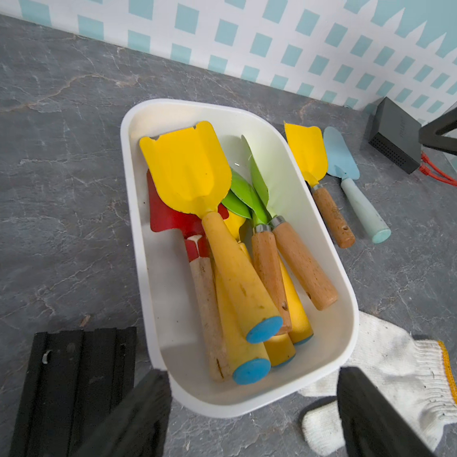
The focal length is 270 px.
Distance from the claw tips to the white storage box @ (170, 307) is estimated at 146 mm.
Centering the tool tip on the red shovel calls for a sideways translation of 71 mm to the left.
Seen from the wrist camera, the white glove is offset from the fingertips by 163 mm to the right.
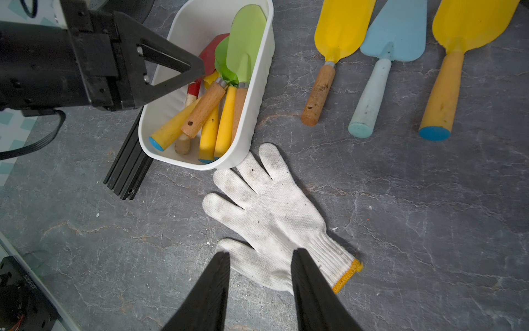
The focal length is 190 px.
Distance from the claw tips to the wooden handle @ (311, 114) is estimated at 182 mm.
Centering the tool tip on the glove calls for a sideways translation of 17 mm to the right.
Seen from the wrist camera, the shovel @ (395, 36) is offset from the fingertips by 177 mm to the right.
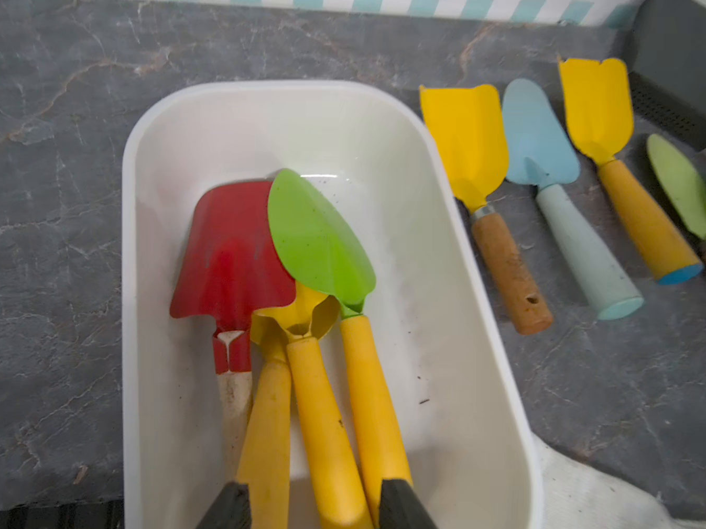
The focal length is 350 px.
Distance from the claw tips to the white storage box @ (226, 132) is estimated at 185 mm.
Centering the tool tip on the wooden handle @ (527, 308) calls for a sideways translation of 135 mm to the right.
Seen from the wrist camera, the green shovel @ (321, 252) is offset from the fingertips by 6 mm to the right.
